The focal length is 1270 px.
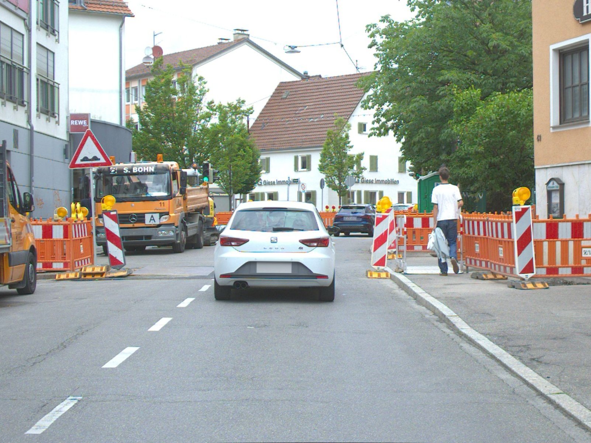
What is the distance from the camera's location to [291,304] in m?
17.5

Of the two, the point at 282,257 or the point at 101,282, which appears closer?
the point at 282,257

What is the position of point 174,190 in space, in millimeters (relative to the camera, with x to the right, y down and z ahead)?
(-3414, -866, 35756)

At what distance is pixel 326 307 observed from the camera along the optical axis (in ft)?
57.4

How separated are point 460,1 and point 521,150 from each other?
7867 mm

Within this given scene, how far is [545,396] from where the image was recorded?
32.5ft

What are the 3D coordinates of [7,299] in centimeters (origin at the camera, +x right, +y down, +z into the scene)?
(-431, 117, 1903)

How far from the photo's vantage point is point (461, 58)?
113 feet

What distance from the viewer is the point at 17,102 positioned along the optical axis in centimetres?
3655

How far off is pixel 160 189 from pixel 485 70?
979 centimetres

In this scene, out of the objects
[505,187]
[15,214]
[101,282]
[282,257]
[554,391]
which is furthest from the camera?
[505,187]

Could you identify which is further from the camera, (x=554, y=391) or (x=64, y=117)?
(x=64, y=117)

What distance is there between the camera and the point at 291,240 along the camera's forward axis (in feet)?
56.3

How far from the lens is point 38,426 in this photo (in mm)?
8391

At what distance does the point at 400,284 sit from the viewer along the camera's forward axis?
2280 cm

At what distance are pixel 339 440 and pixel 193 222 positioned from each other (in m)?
28.4

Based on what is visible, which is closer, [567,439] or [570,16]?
[567,439]

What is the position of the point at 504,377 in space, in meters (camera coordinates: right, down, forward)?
(1.79, 1.33, 10.83)

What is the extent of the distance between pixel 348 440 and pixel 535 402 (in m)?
2.21

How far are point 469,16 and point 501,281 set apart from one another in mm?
14230

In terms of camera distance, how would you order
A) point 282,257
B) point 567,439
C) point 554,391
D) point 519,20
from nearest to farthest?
point 567,439 < point 554,391 < point 282,257 < point 519,20

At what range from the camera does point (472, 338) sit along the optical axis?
1381 centimetres

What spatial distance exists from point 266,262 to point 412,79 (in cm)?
1914
